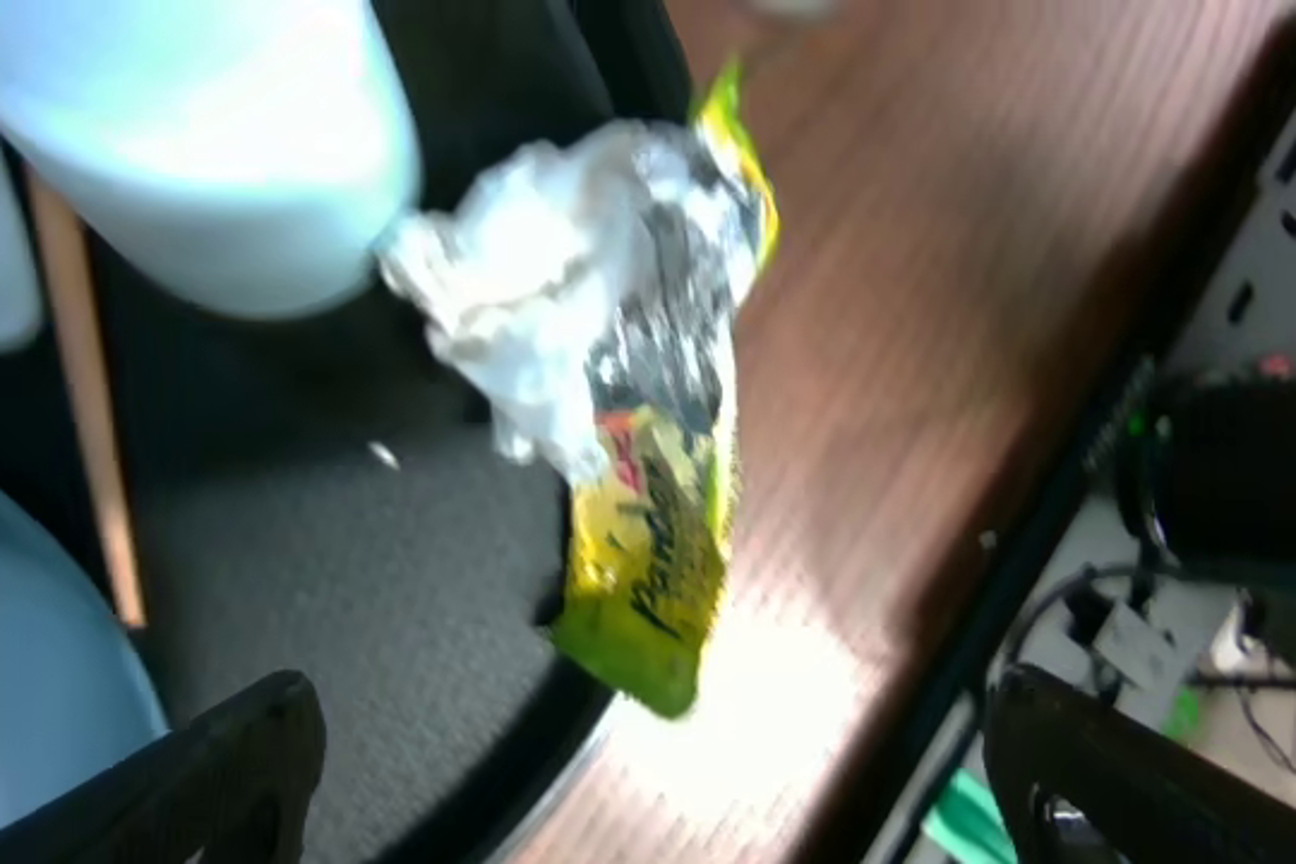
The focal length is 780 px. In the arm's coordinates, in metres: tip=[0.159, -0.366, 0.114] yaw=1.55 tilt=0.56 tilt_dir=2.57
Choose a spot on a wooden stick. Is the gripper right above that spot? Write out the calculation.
Wooden stick: at (61, 231)
Spot straight below the gripper: (513, 564)
Offset right in the picture ≈ -0.102 m
Offset up in the picture ≈ 0.078 m
Picture right, in the arm's axes = (cos(yaw), sin(yaw)) = (cos(1.55), sin(1.55)) = (0.021, 1.000)
Picture up, in the arm's axes = (-sin(yaw), cos(yaw)) = (-1.000, 0.021)
Move = offset right · picture right + offset up · picture up = -0.102 · (0.021, 1.000) + 0.078 · (-1.000, 0.021) = (-0.080, -0.100) m
Target = tip + move = (0.159, -0.366) + (-0.080, -0.100) = (0.079, -0.466) m
Length of the move = √((-0.080)² + (-0.100)²) = 0.128 m
Lined up (within 0.02 m)? 0.128 ≥ 0.02, so no
